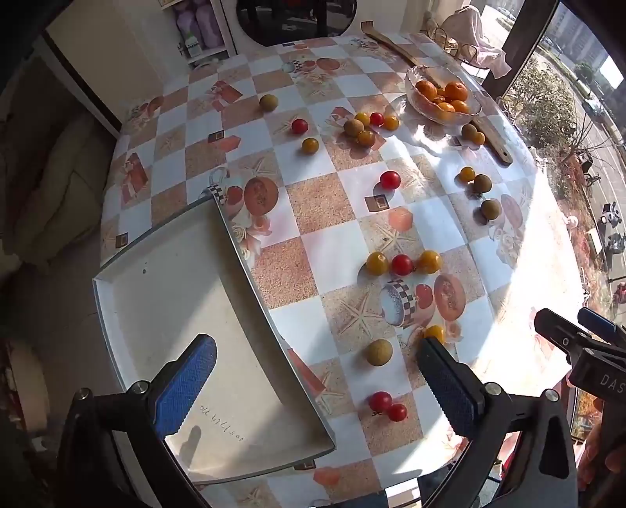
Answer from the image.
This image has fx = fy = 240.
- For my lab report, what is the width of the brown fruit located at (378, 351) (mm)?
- About 28mm
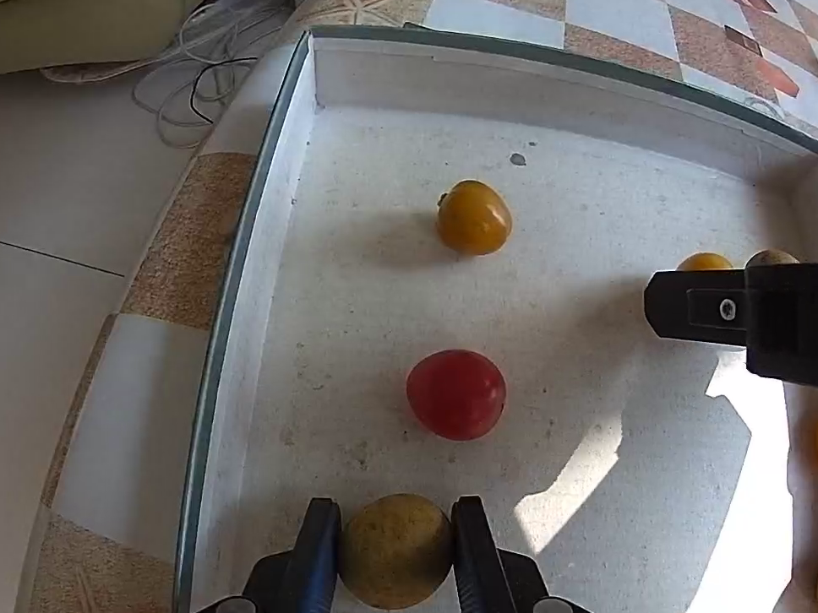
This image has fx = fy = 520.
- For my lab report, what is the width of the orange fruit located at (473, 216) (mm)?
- About 23mm
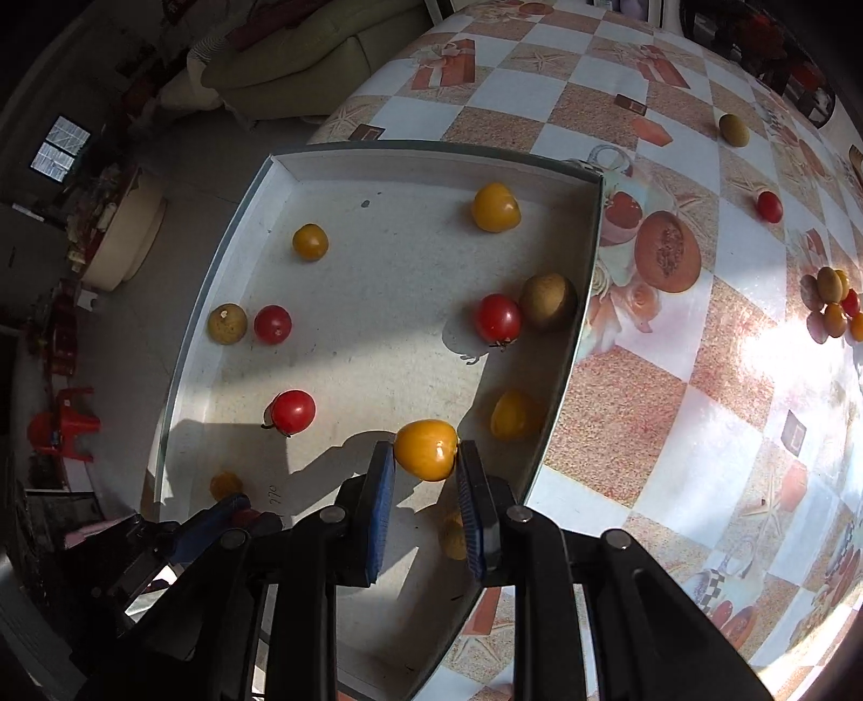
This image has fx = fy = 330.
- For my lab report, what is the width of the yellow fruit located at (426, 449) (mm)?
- About 22mm
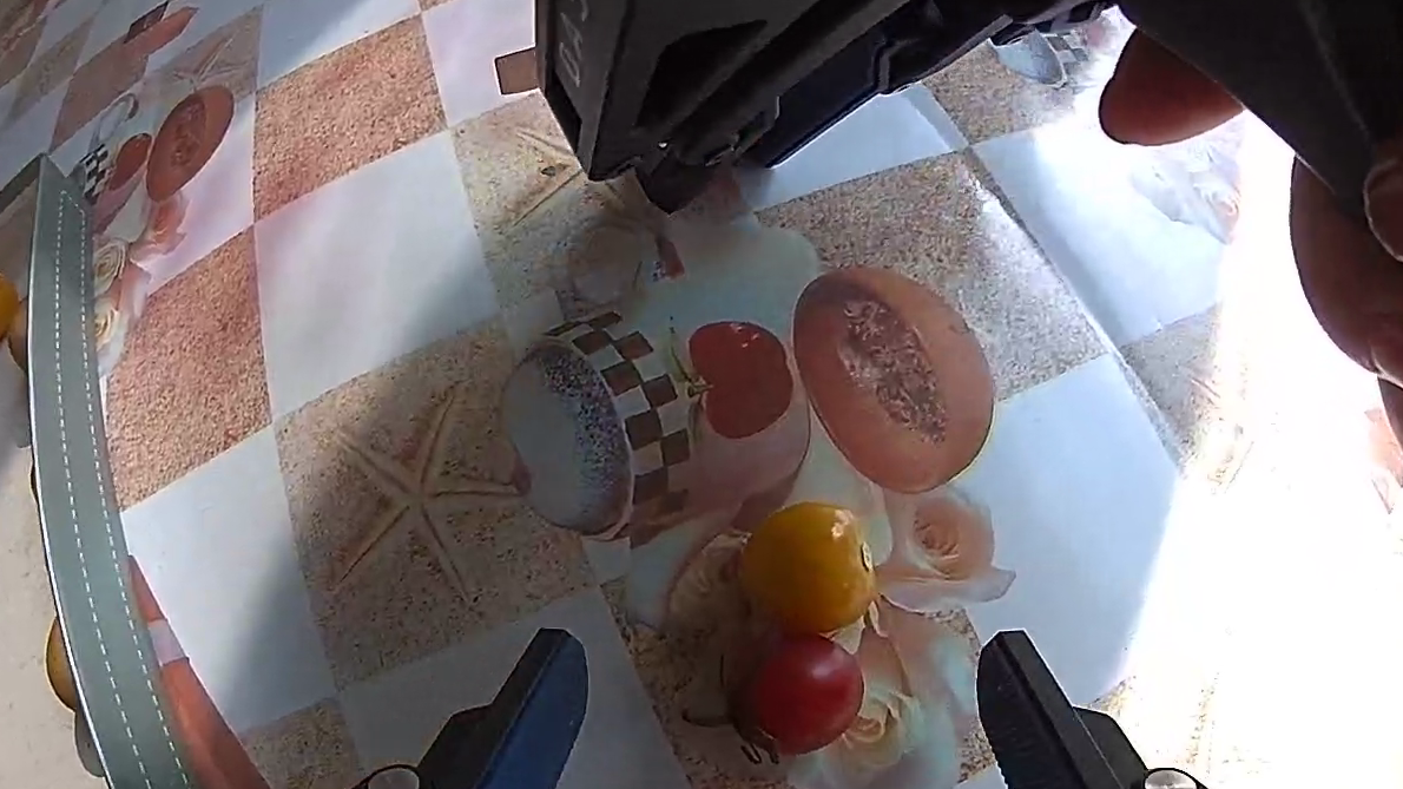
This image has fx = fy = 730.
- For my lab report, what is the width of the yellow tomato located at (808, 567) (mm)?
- About 23mm
